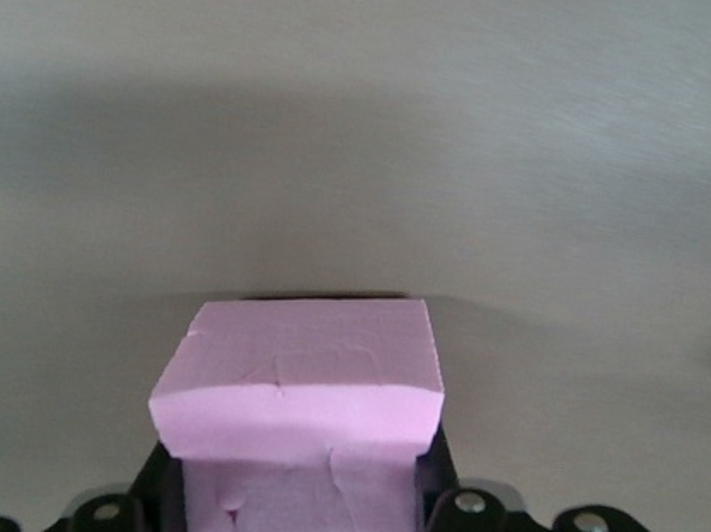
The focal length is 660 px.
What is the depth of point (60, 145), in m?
0.195
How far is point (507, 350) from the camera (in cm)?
20.0
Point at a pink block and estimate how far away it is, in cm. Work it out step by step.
Location: (297, 406)
Edge pixels: (178, 456), (415, 456)
Apparent span = 415 - 178 = 237 px
True span: about 4.9 cm
Distance from the camera = focal length * true span / apparent span = 660 * 4.9 / 237 = 13.6 cm
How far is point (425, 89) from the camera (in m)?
0.191
